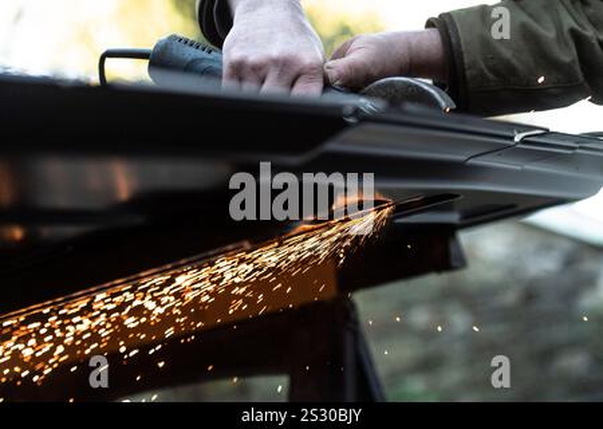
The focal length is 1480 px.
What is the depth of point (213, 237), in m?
1.170
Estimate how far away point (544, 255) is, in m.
1.306
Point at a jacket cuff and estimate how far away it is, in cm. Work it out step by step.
Position in the image: (452, 59)
Edge pixels: (442, 14), (462, 109)
Apparent size = sqrt((462 - 442)^2 + (109 - 14)^2) = 97 px
Physical size: about 10.3 cm
Distance = focal length * physical size / apparent size = 1480 * 10.3 / 97 = 157.2 cm
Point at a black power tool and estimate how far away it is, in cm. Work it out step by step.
Position in the image: (212, 75)
Edge pixels: (105, 54), (453, 102)
Apparent size = sqrt((453 - 105)^2 + (102 - 54)^2) = 351 px
Physical size: about 33.3 cm
Distance = focal length * physical size / apparent size = 1480 * 33.3 / 351 = 140.4 cm
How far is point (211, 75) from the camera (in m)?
1.410
